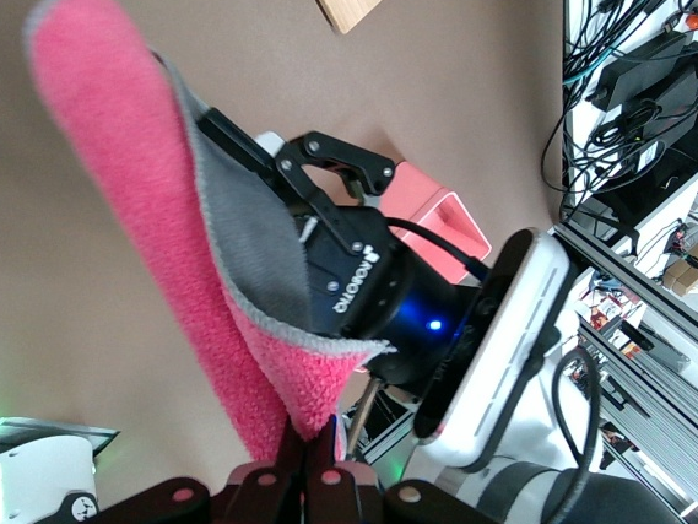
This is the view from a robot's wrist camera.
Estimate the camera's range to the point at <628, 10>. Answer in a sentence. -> It's about 77.2 centimetres away.
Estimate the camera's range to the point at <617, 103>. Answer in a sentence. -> It's about 94.7 centimetres away.
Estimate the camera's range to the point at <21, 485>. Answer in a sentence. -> It's about 58.1 centimetres away.
